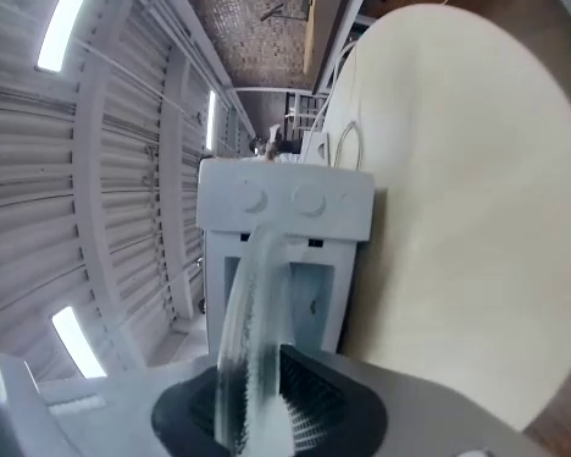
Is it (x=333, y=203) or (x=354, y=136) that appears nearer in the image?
(x=333, y=203)

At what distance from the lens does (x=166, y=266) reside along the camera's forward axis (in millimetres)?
2864

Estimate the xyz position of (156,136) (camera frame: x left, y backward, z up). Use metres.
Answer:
(1.953, -2.416, 1.511)

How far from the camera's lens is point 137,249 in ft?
7.06

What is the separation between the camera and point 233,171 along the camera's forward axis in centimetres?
20.9

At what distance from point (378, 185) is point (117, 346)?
9.624 ft

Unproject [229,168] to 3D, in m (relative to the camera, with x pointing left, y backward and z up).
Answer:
(0.064, -0.209, 0.072)

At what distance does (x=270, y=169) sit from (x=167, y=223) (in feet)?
10.39

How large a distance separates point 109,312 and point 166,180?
207.1 centimetres

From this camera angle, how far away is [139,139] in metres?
2.07

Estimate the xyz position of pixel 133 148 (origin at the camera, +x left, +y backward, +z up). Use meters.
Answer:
(1.985, -1.976, 1.152)

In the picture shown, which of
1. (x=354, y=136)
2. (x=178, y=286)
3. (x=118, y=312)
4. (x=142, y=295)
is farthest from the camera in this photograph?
(x=178, y=286)

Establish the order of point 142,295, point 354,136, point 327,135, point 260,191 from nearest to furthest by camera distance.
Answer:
1. point 260,191
2. point 354,136
3. point 327,135
4. point 142,295

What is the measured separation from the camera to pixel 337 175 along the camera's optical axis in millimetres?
213

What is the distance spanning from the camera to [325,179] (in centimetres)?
21.3

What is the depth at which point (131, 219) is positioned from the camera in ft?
6.66

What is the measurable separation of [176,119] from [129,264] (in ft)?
7.48

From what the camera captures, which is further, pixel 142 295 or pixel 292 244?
pixel 142 295

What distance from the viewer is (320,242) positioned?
0.23 m

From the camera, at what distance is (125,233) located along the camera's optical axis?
75.73 inches

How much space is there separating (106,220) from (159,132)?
1656mm

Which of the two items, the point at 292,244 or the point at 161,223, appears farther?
the point at 161,223

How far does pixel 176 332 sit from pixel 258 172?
3832 mm
